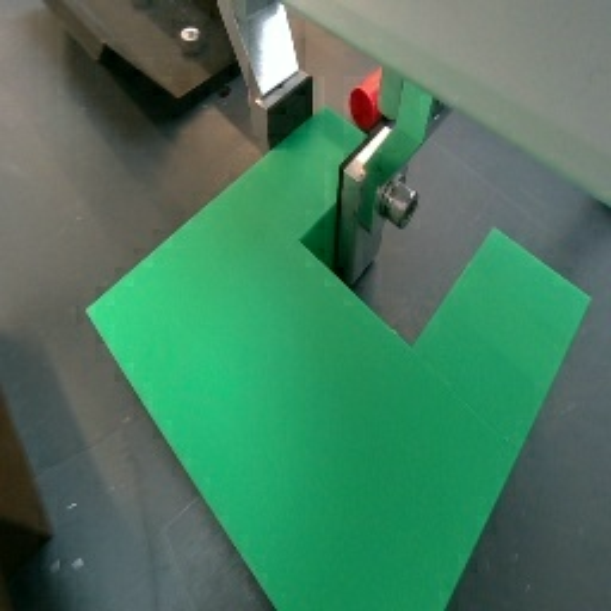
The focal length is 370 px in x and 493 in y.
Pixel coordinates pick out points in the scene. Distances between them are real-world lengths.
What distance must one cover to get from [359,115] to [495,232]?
0.284ft

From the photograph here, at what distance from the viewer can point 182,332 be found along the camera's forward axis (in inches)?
3.97

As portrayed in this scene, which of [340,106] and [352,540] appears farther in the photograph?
[340,106]

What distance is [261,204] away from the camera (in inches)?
4.76

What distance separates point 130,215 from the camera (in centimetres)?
15.7

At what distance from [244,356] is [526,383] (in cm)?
7.2

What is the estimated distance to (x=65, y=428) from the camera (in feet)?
0.392

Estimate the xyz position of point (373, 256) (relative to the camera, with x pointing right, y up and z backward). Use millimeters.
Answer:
(29, 14, -142)

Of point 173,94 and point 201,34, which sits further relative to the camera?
point 201,34

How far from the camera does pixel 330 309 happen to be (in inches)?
4.08

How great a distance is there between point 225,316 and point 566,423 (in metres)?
0.115

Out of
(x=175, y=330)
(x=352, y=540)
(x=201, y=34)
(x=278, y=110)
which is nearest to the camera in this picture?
(x=352, y=540)

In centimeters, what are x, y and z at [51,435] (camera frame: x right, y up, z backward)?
(-7.9, -3.1, -11.8)

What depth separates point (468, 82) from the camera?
0.062 m

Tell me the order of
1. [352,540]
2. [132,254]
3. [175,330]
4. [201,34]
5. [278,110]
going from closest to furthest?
[352,540] < [175,330] < [278,110] < [132,254] < [201,34]

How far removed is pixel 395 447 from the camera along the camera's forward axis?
8.7cm

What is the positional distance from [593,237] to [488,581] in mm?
121

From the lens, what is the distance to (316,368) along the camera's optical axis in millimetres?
96

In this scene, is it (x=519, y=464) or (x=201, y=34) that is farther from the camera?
(x=201, y=34)

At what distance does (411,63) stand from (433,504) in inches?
2.68

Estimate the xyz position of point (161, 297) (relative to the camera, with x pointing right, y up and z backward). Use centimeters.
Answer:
(-3.9, 0.2, -10.6)

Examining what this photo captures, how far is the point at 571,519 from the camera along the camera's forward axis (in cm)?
11.1

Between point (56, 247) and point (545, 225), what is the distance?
0.206 m
